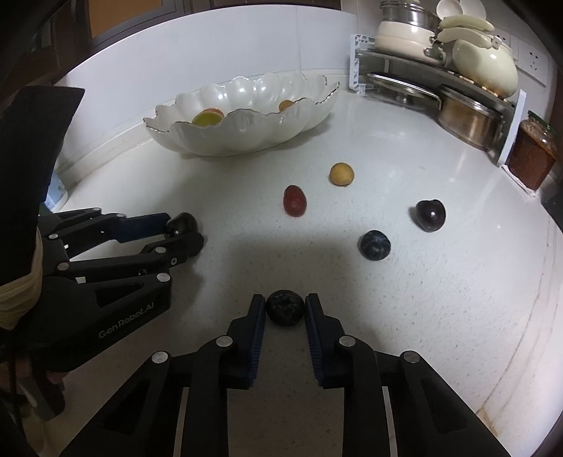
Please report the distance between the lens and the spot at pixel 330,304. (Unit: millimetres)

129 mm

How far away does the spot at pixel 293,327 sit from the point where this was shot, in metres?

0.122 m

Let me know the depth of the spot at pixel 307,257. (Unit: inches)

6.0 in

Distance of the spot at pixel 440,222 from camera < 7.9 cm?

no

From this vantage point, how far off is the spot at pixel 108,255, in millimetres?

168 mm

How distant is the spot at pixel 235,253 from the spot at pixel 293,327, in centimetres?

7.0 cm

